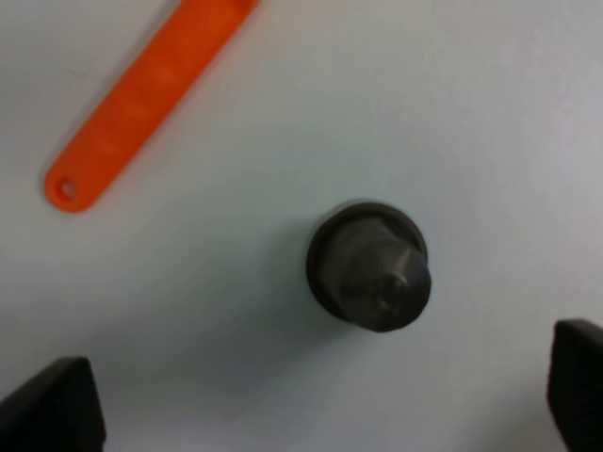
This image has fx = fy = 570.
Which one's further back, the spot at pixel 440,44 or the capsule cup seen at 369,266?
spot at pixel 440,44

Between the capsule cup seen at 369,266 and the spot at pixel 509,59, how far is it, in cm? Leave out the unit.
6.9

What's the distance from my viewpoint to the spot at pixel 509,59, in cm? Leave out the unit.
14.9

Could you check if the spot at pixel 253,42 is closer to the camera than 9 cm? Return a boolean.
false

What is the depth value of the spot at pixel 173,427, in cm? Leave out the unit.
15.6

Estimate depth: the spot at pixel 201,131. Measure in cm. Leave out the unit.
14.7

